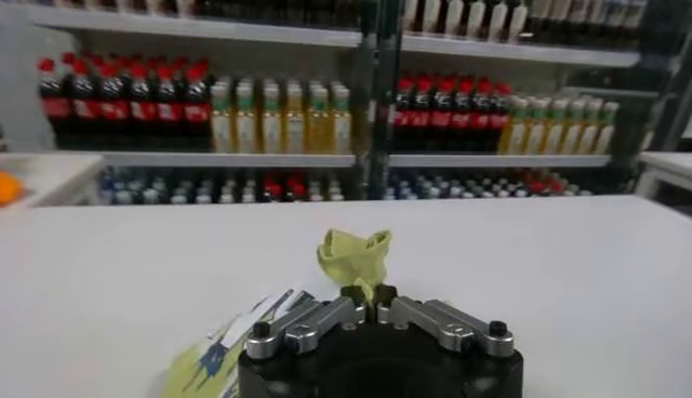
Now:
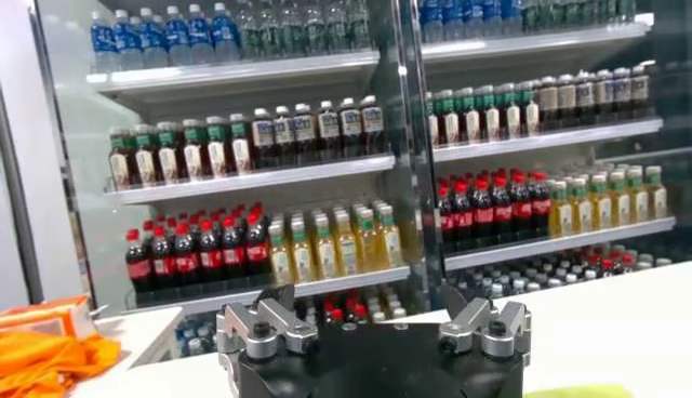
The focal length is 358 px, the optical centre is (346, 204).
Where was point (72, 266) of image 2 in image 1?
out of view
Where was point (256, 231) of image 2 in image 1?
[197, 90]
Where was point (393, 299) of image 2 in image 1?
[334, 185]
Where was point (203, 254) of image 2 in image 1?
[134, 104]
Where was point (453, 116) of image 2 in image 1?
[435, 0]
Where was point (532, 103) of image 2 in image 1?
[523, 5]
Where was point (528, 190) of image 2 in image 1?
[489, 102]
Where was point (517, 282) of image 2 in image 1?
[454, 190]
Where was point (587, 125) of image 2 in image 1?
[568, 45]
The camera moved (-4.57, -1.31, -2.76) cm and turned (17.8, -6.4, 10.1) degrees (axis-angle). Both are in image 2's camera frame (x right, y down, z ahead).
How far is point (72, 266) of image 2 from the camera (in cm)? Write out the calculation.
In image 1: out of view, so can't triangulate
Estimated depth ≈ 157.2 cm
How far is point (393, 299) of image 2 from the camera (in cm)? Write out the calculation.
In image 1: (334, 185)
Lens distortion: small
Without the rotation = (334, 185) rotated by (-17.8, 6.4, -10.1) degrees = (381, 297)
Shift in x = 381 - 393 = -12 px
Pixels from centre = 381 - 346 = 35 px
Depth = (focal length · move right - pixels from centre · move ahead) / shift = (358 · (-4.57) - 35 · (-2.76)) / (-12) = (-1636.06 - (-96.6)) / (-12) = -1539.46 / (-12) = 128.3 cm
